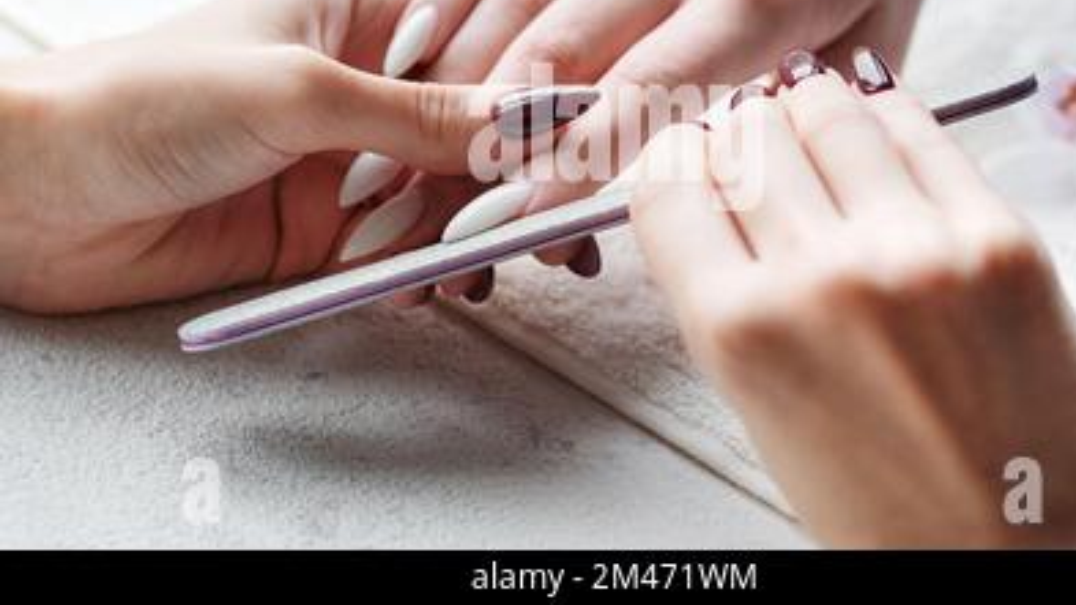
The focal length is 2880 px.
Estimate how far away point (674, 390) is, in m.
0.576
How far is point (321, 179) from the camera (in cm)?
61.5
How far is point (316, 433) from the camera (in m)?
0.560
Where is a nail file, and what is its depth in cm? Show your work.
Pixel: (461, 258)
Opposite edges: (182, 340), (1036, 86)
Size in the image = sqrt((1036 - 182)**2 + (340 - 86)**2) = 891 px
Physical size ~ 17.0 cm
Depth = focal length * physical size / size in the image = 2880 * 17.0 / 891 = 54.9 cm
